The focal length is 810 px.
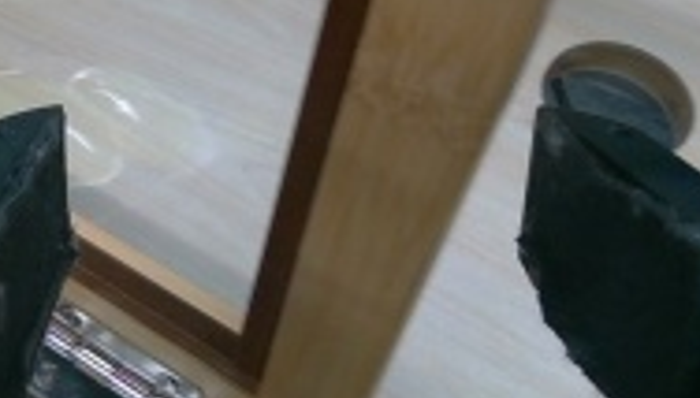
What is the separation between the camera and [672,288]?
0.252ft

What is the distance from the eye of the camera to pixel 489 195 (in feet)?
0.90

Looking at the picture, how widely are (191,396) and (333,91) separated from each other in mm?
79

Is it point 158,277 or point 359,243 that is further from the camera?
point 158,277

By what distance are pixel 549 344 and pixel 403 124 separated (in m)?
0.17

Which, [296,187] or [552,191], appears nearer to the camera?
[552,191]

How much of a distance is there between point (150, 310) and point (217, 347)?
15 millimetres

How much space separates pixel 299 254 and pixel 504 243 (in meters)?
0.15

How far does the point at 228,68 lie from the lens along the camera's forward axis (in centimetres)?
28.9

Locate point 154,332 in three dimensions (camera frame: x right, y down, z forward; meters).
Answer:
(-0.038, 0.025, 0.154)

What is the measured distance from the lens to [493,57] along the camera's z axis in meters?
0.09

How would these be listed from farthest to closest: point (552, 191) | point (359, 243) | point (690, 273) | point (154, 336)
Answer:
point (154, 336) → point (359, 243) → point (552, 191) → point (690, 273)

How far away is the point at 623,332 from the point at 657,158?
0.02 metres

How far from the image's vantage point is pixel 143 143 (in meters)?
0.27

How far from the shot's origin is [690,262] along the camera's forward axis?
74mm

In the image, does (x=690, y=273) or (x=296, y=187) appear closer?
(x=690, y=273)

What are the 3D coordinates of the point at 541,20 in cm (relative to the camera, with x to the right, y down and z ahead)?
(2.0, -1.9, 9.0)

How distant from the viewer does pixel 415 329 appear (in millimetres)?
251

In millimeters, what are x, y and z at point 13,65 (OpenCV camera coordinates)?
(-125, -49, 283)

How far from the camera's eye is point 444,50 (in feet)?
0.31

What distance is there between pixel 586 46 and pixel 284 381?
207mm

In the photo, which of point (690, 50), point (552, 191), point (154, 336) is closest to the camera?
point (552, 191)

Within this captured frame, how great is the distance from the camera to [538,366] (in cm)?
24.9
